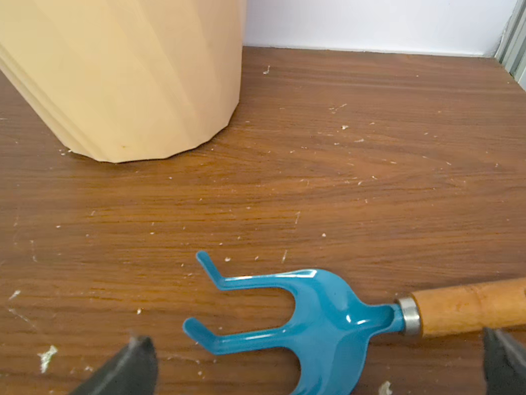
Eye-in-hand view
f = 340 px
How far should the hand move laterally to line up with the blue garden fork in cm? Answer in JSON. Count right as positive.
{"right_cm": 1.1}

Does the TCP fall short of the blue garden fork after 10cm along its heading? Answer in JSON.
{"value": false}

